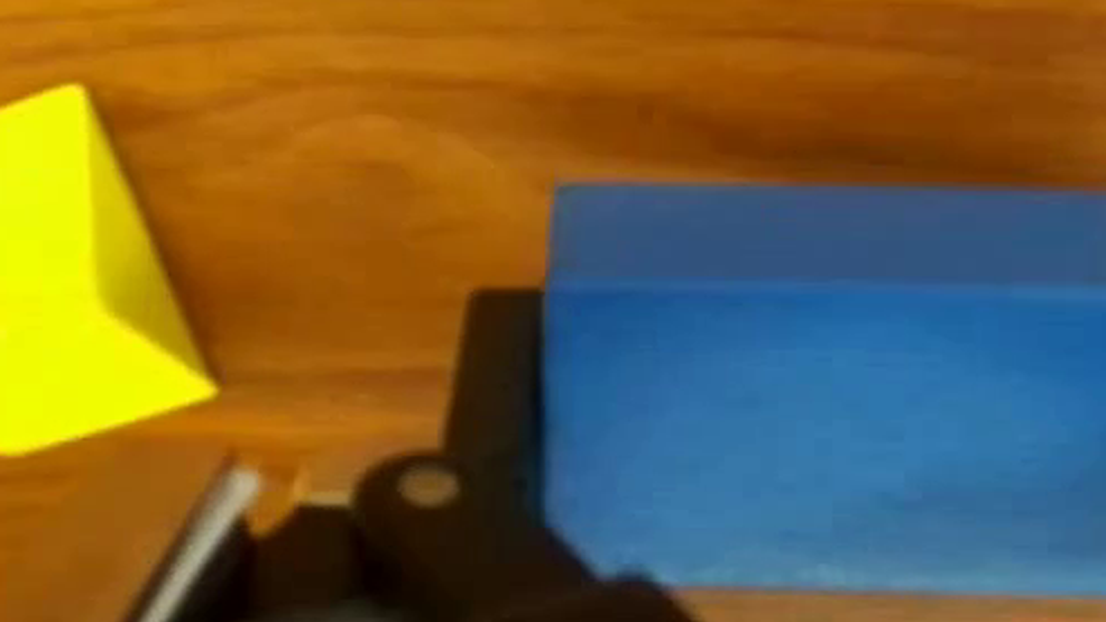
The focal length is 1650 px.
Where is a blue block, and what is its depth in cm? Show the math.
Location: (896, 391)
Opposite edges: (897, 590), (905, 192)
Size in the image = sqrt((905 - 897)^2 + (590 - 192)^2) = 398 px
Actual size ≈ 3.7 cm
Depth = focal length * actual size / size in the image = 1650 * 3.7 / 398 = 15.3 cm
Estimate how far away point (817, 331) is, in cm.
14.3
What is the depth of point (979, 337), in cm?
14.2
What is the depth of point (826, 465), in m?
0.146
